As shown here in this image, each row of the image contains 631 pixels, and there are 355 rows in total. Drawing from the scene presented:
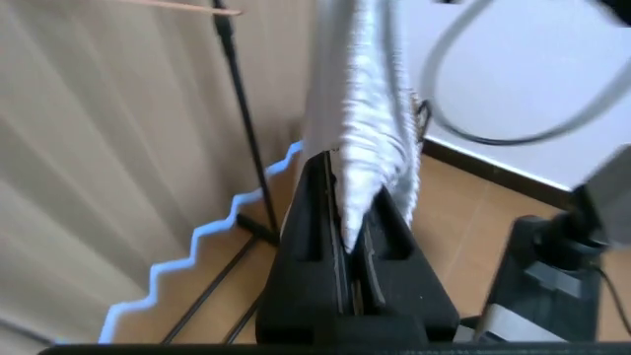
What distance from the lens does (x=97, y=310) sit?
961 millimetres

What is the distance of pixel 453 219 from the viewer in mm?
1215

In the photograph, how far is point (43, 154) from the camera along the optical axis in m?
0.690

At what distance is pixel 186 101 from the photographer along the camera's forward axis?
884mm

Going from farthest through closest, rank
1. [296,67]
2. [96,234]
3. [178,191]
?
[296,67] > [178,191] > [96,234]

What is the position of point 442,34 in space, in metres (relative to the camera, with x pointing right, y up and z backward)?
(0.463, 0.511, -1.153)

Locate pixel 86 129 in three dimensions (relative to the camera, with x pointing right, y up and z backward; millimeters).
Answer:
(-501, 103, -707)

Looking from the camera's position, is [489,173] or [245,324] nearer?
[245,324]

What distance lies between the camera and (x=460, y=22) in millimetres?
1090

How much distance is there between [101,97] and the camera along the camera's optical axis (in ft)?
2.348

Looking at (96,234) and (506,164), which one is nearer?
(96,234)

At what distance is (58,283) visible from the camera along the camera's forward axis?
2.695ft

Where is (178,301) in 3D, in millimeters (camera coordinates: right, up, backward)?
(-449, -419, -1070)

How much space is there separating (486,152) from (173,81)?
120.8 cm

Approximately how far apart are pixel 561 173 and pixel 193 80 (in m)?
1.327

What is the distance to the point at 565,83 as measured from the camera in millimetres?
1020

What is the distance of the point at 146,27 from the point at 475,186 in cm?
125.8

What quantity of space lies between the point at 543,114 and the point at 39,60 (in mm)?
1411

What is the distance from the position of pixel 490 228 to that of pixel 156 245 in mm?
1178

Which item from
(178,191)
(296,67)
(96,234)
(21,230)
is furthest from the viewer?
(296,67)

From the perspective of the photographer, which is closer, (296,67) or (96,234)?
(96,234)

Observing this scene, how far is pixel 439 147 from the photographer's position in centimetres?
143.9

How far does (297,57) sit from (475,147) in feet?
2.706
